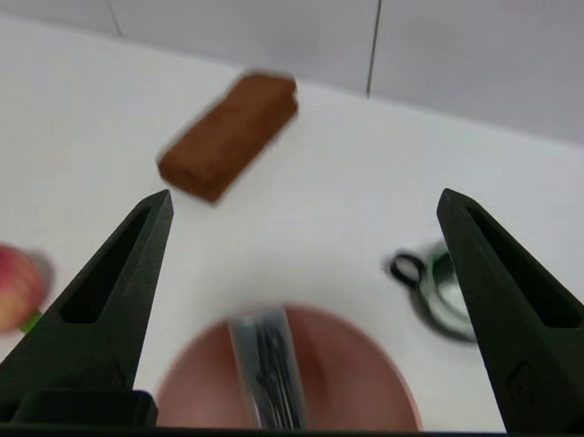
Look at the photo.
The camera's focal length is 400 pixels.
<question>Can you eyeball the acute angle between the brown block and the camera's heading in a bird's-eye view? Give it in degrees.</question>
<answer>30 deg.</answer>
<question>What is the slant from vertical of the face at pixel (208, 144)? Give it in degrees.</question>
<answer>86 deg.</answer>
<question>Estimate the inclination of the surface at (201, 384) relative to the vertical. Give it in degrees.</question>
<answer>24 deg.</answer>
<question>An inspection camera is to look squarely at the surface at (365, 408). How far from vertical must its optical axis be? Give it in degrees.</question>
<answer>56 deg.</answer>
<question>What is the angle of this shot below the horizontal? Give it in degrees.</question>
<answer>52 deg.</answer>
